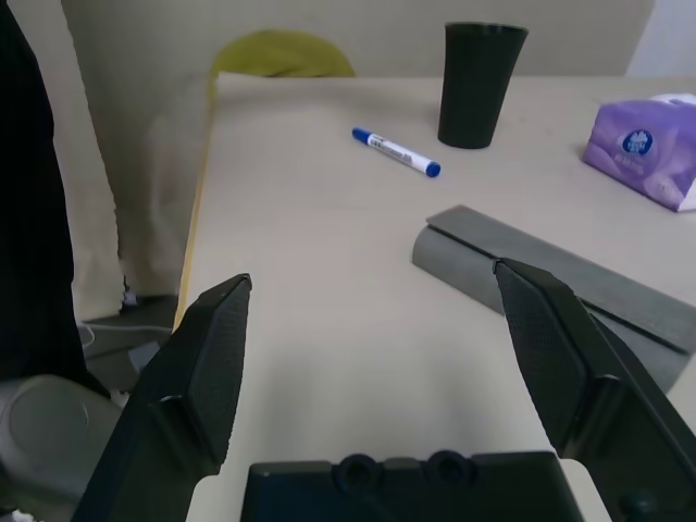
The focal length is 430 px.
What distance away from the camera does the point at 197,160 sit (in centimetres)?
113.6

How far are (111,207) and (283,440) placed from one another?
3.625 ft

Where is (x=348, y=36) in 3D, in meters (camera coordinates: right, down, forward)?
(0.014, -0.542, 1.026)

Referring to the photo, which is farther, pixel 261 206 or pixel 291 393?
pixel 261 206

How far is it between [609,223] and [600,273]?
0.137 m

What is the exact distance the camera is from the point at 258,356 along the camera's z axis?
22.8 cm

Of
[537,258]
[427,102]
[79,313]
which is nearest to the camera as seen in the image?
[537,258]

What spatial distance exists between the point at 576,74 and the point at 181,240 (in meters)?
1.289

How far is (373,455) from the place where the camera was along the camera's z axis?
186 mm

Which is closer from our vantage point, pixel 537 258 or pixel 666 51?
pixel 537 258

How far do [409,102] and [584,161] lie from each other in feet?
0.848

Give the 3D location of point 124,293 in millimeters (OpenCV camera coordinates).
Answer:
(-660, 99, 1286)

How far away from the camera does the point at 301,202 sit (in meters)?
0.365

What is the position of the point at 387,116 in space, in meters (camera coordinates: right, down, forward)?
(0.059, -0.189, 0.562)

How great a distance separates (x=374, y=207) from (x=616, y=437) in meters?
0.296

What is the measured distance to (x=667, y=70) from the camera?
1.253 metres

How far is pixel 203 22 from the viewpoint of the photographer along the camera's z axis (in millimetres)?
946

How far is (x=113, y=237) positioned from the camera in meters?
1.154

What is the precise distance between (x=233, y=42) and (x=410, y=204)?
31.14 inches

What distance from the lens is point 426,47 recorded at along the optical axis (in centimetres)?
109.2

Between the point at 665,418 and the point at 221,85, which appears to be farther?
the point at 221,85

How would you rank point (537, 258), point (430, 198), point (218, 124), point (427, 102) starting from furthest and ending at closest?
point (427, 102)
point (218, 124)
point (430, 198)
point (537, 258)

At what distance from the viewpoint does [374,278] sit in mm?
286
